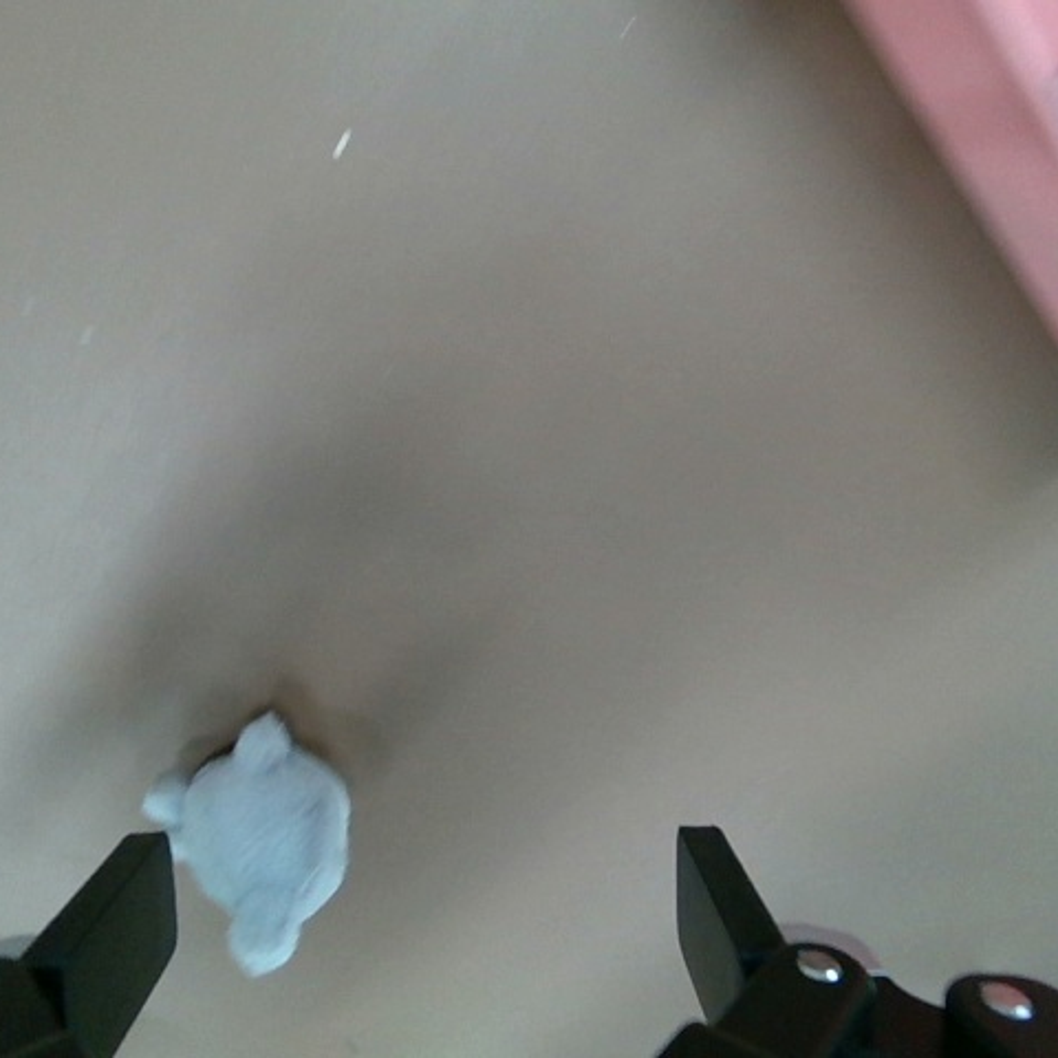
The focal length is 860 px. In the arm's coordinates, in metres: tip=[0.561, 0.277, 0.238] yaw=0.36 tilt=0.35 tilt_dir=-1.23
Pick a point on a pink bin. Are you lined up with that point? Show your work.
Pink bin: at (1012, 181)
Where the gripper would land: (453, 424)
Error right in the picture ~ 0.199 m
Error up in the picture ~ 0.100 m
Picture right, in the arm's axes = (cos(yaw), sin(yaw)) = (cos(0.36), sin(0.36)) = (0.936, 0.352)
Picture up, in the arm's axes = (-sin(yaw), cos(yaw)) = (-0.352, 0.936)
Move = error right * picture right + error up * picture up = 0.199 * (0.936, 0.352) + 0.100 * (-0.352, 0.936) = (0.151, 0.164) m
New position = tip + move = (0.561, 0.277) + (0.151, 0.164) = (0.712, 0.441) m
Distance to move = sqrt(0.151**2 + 0.164**2) = 0.223 m
Lined up (within 0.02 m)? 0.223 >= 0.02, so no
